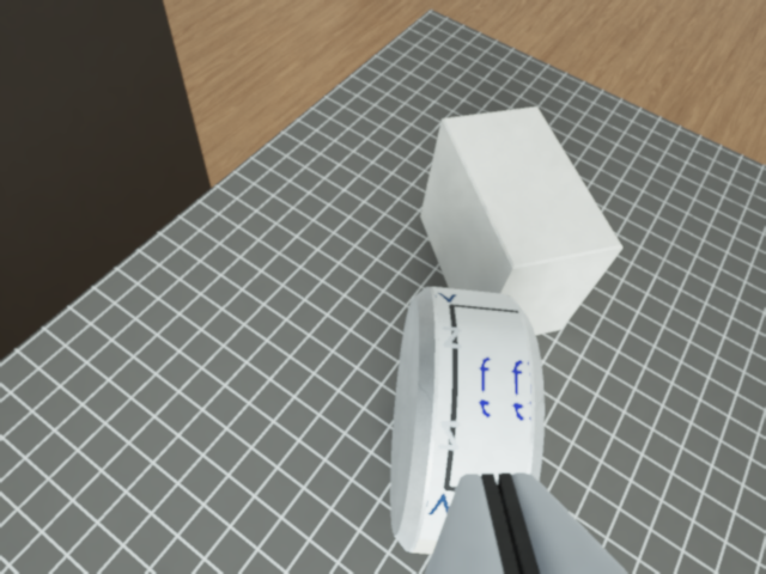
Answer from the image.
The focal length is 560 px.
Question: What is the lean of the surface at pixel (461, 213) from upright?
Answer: 0 degrees

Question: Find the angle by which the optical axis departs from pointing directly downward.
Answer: 33 degrees

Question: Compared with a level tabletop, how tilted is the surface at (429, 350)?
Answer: 45 degrees

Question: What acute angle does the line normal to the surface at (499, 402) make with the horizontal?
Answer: 75 degrees

